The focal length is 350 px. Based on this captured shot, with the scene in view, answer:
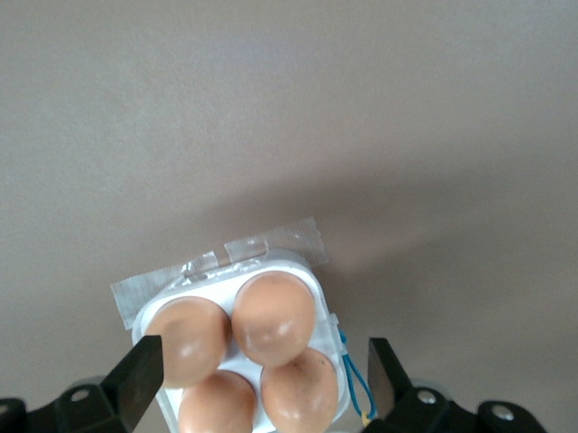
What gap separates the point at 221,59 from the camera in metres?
0.198

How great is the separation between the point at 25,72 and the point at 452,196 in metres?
0.257

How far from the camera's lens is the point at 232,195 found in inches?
8.24

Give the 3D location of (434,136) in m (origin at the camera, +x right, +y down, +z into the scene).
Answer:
(0.087, -0.048, 0.209)

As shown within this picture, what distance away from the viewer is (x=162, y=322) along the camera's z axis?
0.159 m

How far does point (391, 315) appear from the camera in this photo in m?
0.224

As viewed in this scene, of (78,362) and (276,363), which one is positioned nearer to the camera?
(276,363)

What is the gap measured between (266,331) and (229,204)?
8.3 centimetres

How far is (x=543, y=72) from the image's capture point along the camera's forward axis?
20.5cm

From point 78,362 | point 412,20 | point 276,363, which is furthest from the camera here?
point 78,362

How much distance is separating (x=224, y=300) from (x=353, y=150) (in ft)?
0.368

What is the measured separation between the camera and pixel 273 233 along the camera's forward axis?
8.41 inches

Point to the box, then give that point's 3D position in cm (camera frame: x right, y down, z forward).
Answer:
(303, 267), at (0.8, 2.7, 18.5)

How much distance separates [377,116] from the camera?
0.206m

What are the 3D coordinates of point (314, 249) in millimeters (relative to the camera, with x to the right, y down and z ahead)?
(16, 20, 216)

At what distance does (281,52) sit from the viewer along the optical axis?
19.9 centimetres

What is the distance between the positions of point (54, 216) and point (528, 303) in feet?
0.990

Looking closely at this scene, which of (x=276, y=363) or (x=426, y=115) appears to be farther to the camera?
(x=426, y=115)
